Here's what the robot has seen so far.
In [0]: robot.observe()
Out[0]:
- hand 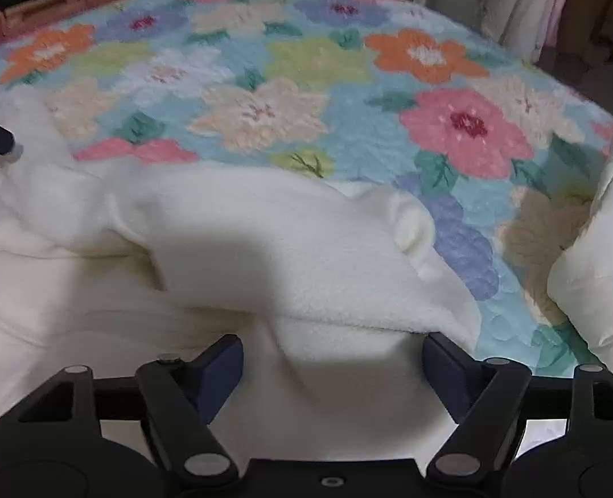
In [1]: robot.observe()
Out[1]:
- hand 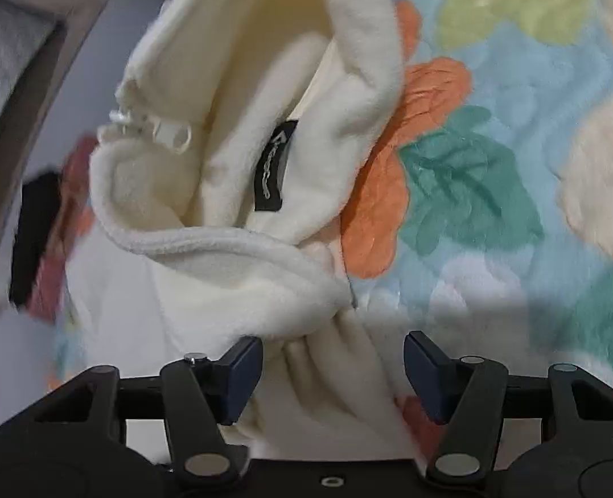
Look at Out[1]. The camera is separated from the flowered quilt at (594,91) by 122 mm.
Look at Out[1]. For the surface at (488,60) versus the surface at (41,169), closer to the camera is the surface at (488,60).
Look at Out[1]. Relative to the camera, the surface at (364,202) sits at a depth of 186 mm.
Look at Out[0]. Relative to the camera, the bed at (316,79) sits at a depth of 494 mm.
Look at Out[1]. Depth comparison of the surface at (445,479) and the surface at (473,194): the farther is the surface at (473,194).
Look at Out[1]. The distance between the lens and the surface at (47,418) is 71 mm.
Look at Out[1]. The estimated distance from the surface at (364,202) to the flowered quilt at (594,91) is 108 mm.
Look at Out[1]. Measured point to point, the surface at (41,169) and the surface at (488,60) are 1270 mm apart.
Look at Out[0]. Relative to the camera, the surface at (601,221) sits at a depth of 254 mm.
